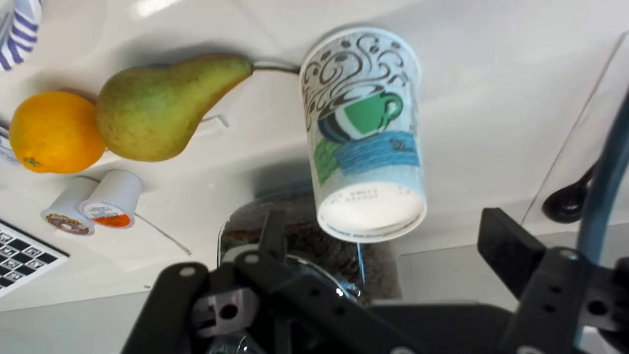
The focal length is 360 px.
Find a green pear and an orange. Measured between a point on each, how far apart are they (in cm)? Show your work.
Green pear: at (167, 108), depth ≈ 25.5 cm
Orange: at (57, 132), depth ≈ 27.4 cm
Offset in the image plane ≈ 9.3 cm
Depth offset = 27.4 - 25.5 = 1.9 cm
Straight-line distance = √(offset in the image plane² + depth offset²) = √(9.3² + 1.9²) = 9.5 cm
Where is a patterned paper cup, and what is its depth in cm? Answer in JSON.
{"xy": [363, 127], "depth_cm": 21.2}
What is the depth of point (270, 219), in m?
0.146
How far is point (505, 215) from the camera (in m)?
0.145
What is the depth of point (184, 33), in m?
0.250
